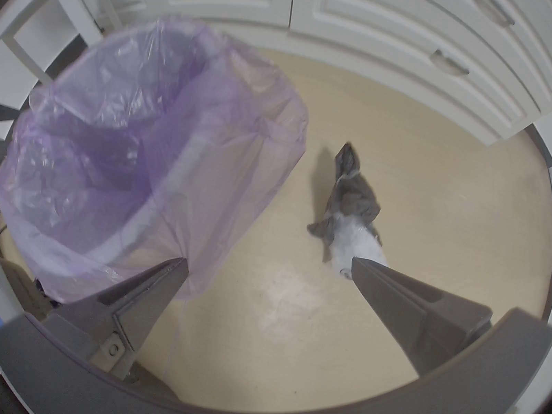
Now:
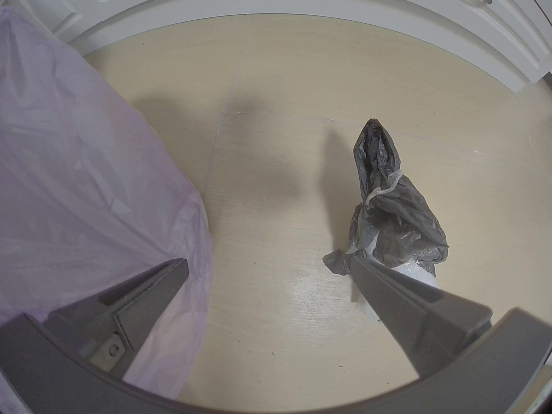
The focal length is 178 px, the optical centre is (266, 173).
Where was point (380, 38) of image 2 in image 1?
[374, 90]
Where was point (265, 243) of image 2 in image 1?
[270, 209]
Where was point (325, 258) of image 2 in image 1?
[308, 226]
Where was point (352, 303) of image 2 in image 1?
[323, 263]
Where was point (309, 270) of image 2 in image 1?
[297, 232]
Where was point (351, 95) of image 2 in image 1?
[343, 127]
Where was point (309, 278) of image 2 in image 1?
[296, 238]
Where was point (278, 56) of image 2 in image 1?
[300, 91]
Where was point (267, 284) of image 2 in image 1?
[267, 238]
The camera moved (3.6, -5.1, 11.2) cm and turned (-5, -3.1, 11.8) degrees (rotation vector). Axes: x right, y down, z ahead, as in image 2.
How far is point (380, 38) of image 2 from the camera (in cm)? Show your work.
In image 1: (374, 90)
Lens distortion: too large to triangulate
Depth by eye ≈ 26.2 cm
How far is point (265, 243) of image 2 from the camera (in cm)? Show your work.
In image 1: (270, 209)
Lens distortion: small
Corrected for the turn = (270, 209) rotated by (5, 3.1, -11.8) degrees = (285, 191)
Parallax in y = 191 − 243 = -52 px
Pixels from centre = 191 − 173 = 18 px
Depth = (focal length × move down − pixels from centre × move ahead) / parallax = (178 × (-5.1) − 18 × 11.2) / (-52) = (-907.8 − 201.6) / (-52) = -1109.4 / (-52) = 21.3 cm
